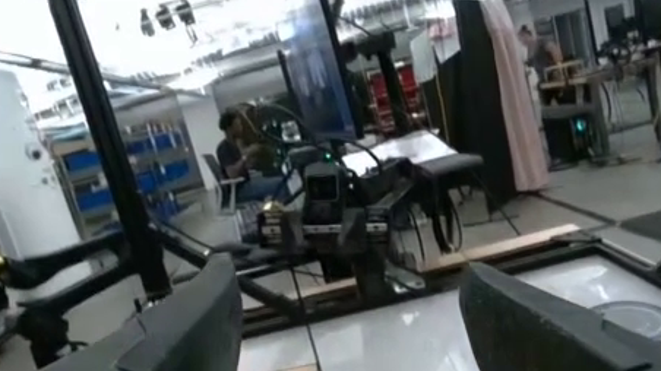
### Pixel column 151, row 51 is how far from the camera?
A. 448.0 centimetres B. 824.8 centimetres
A

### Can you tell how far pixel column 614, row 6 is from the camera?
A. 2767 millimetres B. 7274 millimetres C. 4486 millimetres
C

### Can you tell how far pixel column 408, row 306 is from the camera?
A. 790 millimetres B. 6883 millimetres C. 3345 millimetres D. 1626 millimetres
A

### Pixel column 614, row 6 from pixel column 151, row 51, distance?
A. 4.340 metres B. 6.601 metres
A

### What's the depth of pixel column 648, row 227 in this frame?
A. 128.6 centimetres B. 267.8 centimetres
B

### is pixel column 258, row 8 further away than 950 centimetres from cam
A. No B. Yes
A

